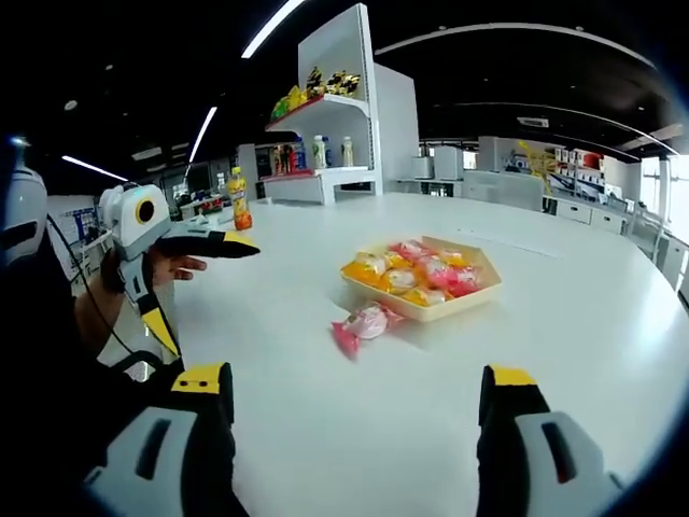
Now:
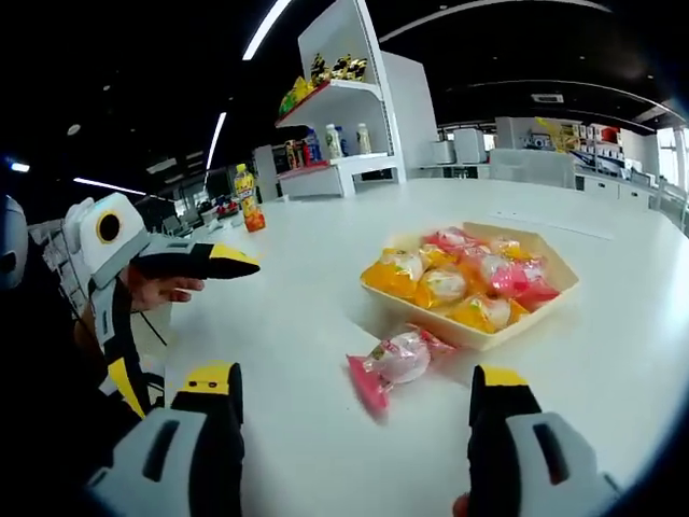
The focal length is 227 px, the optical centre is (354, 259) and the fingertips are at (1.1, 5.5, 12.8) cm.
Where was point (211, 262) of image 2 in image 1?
[224, 244]
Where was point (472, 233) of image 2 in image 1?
[427, 245]
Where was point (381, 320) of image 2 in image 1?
[354, 301]
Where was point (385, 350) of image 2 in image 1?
[358, 317]
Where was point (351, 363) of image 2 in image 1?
[334, 326]
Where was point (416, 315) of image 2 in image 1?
[378, 295]
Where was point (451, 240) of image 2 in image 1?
[410, 250]
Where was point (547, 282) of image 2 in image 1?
[476, 283]
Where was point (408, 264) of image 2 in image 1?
[375, 264]
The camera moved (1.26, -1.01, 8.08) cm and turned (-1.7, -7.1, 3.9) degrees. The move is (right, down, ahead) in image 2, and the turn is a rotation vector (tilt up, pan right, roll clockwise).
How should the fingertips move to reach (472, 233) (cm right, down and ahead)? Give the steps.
Match in image 1: (427, 245)
Lens distortion: too large to triangulate
Depth by eye ≈ 27.0 cm
Right of the camera ≈ 15.6 cm
Down from the camera ≈ -3.5 cm
Offset = (right, down, depth) - fingertips = (15.6, -3.5, 27.0) - (1.1, 5.5, 12.8) = (14.5, -9.0, 14.2) cm
Would the fingertips close on that exact spot? no
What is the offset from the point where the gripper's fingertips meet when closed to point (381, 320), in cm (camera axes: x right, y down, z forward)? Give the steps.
Match in image 1: (354, 301)
Lens distortion: small
Without the rotation = (354, 301) rotated by (1.7, 7.1, -3.9) degrees = (385, 293)
Parallax in y = 293 - 320 = -27 px
Pixels from centre = 293 - 259 = 34 px
Depth = (focal length * move down - pixels from centre * move ahead) / parallax = (227 * (-1.01) - 34 * 8.08) / (-27) = (-229.27 - 274.72) / (-27) = -503.99 / (-27) = 18.7 cm
Right of the camera ≈ 2.4 cm
Down from the camera ≈ 5.2 cm
Offset = (right, down, depth) - fingertips = (2.4, 5.2, 18.7) - (1.1, 5.5, 12.8) = (1.3, -0.3, 5.9) cm
Would the fingertips close on that exact spot? no
